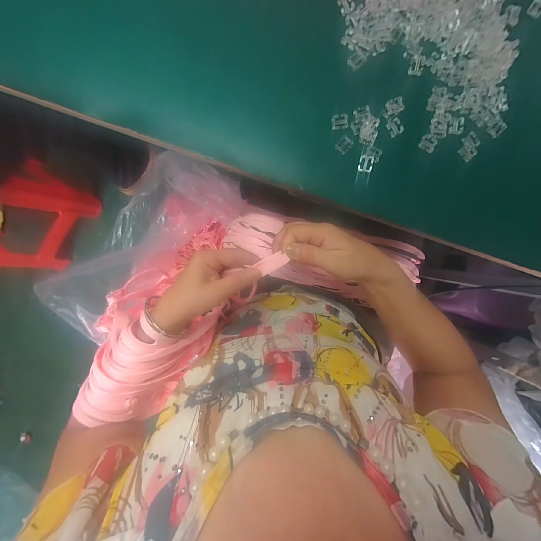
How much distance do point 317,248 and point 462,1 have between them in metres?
0.35

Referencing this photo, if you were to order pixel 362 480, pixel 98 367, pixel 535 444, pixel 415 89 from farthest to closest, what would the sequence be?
pixel 535 444 → pixel 415 89 → pixel 98 367 → pixel 362 480

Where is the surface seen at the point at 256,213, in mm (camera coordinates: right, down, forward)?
(-26, -108, 439)

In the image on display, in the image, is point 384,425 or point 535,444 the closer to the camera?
point 384,425

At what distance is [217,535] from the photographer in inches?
5.39

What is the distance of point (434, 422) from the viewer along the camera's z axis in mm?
234

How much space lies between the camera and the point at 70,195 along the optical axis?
89.7 centimetres

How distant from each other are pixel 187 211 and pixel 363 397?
748 millimetres

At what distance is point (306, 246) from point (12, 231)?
1.33 m

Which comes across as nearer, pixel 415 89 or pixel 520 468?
pixel 520 468

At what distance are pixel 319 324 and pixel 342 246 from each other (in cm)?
14.7

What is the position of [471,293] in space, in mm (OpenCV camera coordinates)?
(689, 78, 789)

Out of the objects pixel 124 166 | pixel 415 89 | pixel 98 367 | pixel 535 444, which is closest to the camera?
pixel 98 367

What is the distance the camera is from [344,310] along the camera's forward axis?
1.370 feet

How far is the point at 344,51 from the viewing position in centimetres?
28.3

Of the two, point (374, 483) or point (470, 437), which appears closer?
point (374, 483)

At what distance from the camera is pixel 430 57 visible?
0.924 feet

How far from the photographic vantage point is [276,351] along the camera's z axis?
272 millimetres

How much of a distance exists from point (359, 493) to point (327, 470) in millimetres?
23

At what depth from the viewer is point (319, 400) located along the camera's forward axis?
217 mm

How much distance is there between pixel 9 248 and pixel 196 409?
1.30 m

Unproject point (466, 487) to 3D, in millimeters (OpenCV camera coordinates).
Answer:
(141, 157, 167)

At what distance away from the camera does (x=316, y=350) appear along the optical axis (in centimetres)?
27.5
